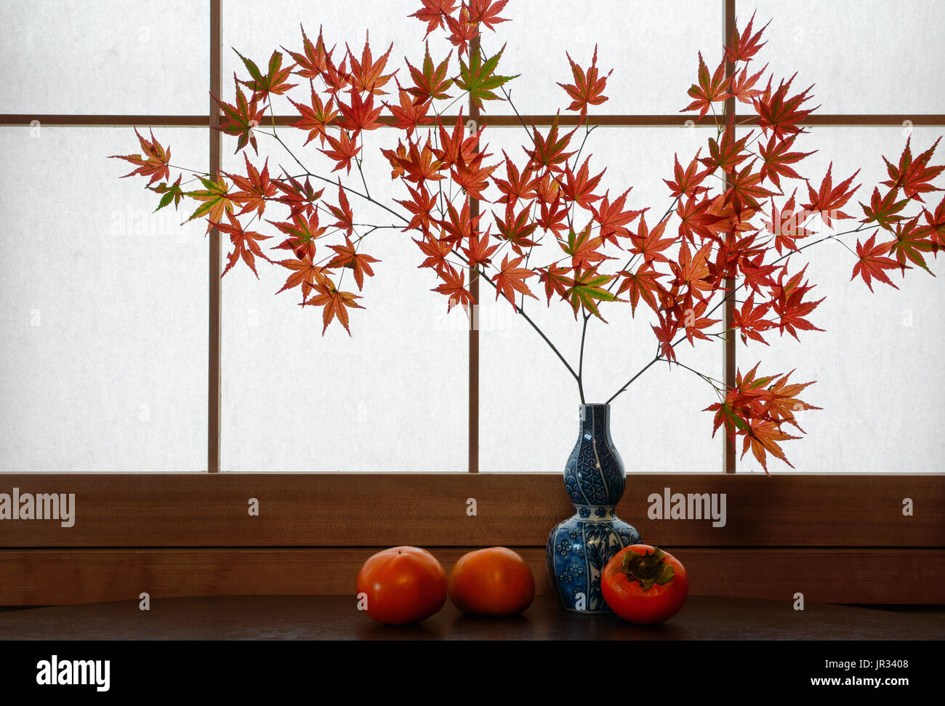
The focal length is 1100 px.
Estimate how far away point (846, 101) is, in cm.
117.6
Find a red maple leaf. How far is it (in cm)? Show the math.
Position in the image: (586, 85)
Endpoints: (581, 118), (594, 44)
Apparent span = sqrt((594 - 581)^2 + (118 - 44)^2) = 75 px
Actual span: about 6.7 cm
Depth = focal length * actual span / apparent span = 1100 * 6.7 / 75 = 98.3 cm
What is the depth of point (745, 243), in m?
0.976
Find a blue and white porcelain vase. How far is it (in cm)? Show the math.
Position in the image: (591, 516)
Endpoints: (577, 611), (602, 404)
Apparent span = sqrt((602 - 577)^2 + (611 - 404)^2) = 209 px
Actual span: about 17.9 cm
Depth = focal length * actual span / apparent span = 1100 * 17.9 / 209 = 94.2 cm
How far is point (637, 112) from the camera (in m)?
1.178
